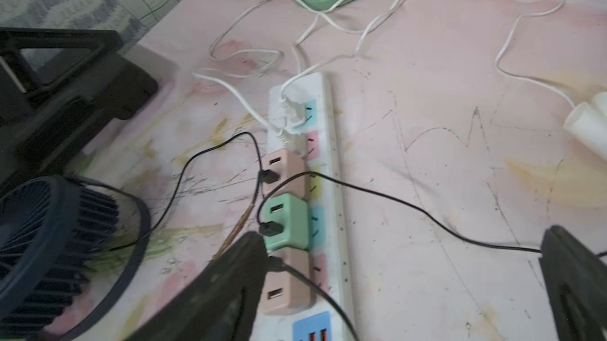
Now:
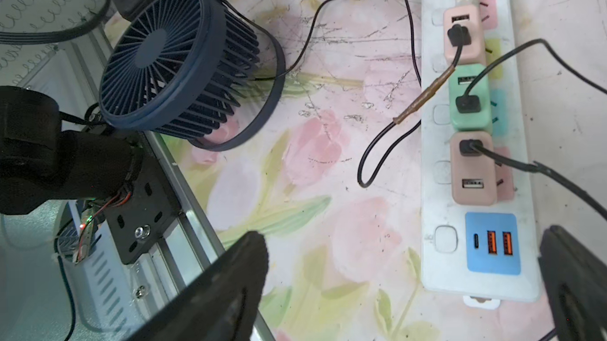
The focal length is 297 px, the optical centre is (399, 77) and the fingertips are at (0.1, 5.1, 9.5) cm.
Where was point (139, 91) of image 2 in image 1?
out of view
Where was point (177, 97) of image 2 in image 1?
[10, 292]
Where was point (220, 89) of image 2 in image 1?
[67, 270]
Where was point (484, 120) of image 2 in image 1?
[285, 238]
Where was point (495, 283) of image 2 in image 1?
out of view
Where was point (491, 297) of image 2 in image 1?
out of view
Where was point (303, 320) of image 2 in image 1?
out of view
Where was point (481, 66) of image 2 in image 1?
[288, 194]
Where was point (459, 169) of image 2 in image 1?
[267, 284]
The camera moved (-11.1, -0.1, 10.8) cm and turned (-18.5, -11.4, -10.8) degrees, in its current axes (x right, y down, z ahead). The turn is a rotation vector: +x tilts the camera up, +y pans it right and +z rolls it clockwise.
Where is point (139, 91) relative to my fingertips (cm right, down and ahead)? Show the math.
Match in image 1: out of view, so can't triangulate
Depth by eye ≈ 24.8 cm
Right of the camera = (x - centre x) * depth / focal length = (139 - 399) * 24.8 / 297 = -21.7 cm
Down from the camera = (y - centre y) * depth / focal length = (91 - 77) * 24.8 / 297 = 1.2 cm
From the fingertips = (right, down, depth) - fingertips = (-21.7, 1.2, 24.8) - (0.1, 5.1, 9.5) = (-21.8, -3.9, 15.3) cm
Would closing now pinch that exact spot? no
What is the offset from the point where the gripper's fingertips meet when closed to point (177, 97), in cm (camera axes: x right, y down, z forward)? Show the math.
Match in image 1: (10, 292)
Lens distortion: small, but non-square pixels can throw off triangulation
Depth by eye ≈ 24.1 cm
Right of the camera = (x - centre x) * depth / focal length = (177 - 399) * 24.1 / 297 = -18.0 cm
Down from the camera = (y - centre y) * depth / focal length = (97 - 77) * 24.1 / 297 = 1.6 cm
From the fingertips = (right, down, depth) - fingertips = (-18.0, 1.6, 24.1) - (0.1, 5.1, 9.5) = (-18.1, -3.5, 14.6) cm
Would closing now pinch that exact spot? no
